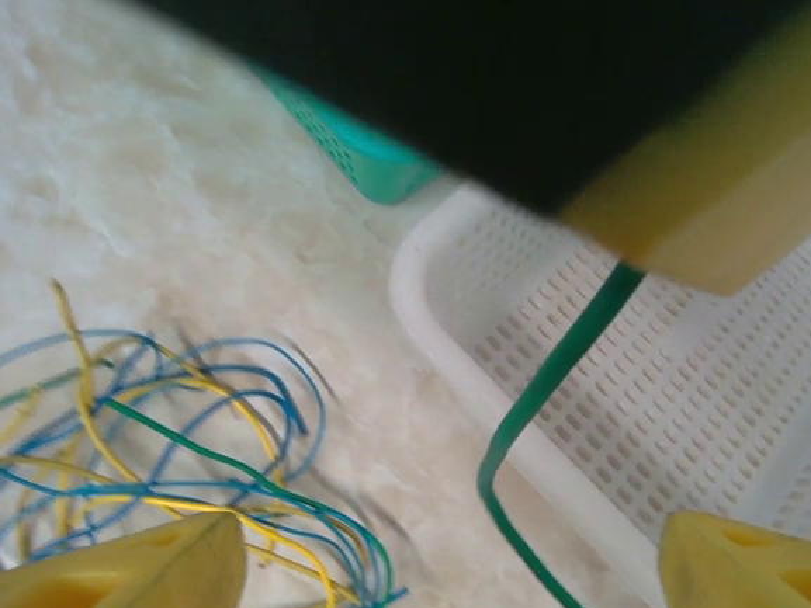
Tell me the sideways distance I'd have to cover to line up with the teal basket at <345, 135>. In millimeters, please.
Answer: Just about 44 millimeters left.
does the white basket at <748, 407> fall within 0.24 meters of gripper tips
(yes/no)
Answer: No.
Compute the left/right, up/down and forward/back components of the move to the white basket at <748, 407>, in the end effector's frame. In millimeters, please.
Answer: Go 184 millimeters right, 118 millimeters down and 215 millimeters forward.
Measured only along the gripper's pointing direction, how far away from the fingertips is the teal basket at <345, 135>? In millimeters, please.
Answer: Close to 174 millimeters.
